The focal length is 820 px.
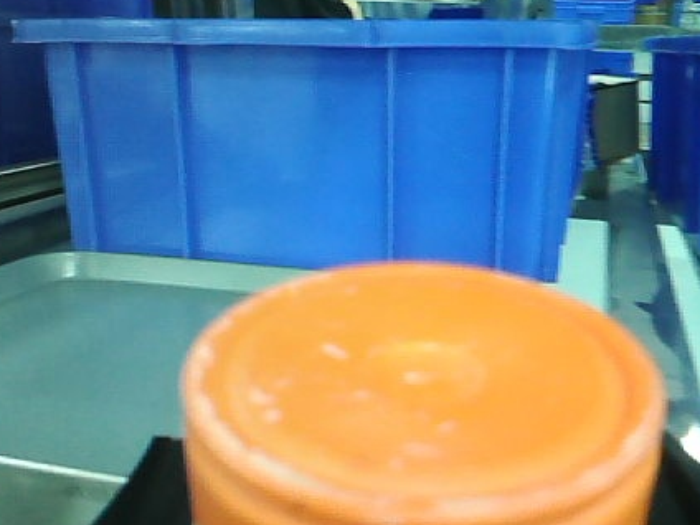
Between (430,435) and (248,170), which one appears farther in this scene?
(248,170)

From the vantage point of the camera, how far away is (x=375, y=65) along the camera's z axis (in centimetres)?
47.4

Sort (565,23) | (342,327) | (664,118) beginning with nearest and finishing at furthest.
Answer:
(342,327), (565,23), (664,118)

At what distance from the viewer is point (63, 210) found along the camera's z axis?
69.5 cm

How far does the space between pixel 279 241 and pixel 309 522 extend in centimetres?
46.1

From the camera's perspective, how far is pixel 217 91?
50.9 cm

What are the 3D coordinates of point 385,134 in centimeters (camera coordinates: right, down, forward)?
(2.1, -7.7, 48.5)

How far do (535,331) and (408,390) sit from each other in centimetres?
1.9

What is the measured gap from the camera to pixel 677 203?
693 mm

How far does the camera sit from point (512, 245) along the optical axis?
48.4cm

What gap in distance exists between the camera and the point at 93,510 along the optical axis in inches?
10.73

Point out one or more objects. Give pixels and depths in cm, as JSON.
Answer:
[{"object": "orange capacitor", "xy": [423, 443], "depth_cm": 7.5}, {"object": "large blue bin", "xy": [307, 144], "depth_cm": 50.2}, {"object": "shallow silver tray", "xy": [20, 360], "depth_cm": 42.3}]

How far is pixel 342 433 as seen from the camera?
0.076 m

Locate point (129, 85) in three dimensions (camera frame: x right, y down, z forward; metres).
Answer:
(-0.139, -0.112, 0.525)

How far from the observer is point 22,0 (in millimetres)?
896

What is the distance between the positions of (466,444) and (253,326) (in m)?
0.029

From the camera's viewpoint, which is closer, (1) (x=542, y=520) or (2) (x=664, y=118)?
(1) (x=542, y=520)

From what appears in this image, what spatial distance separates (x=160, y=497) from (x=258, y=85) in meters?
0.420
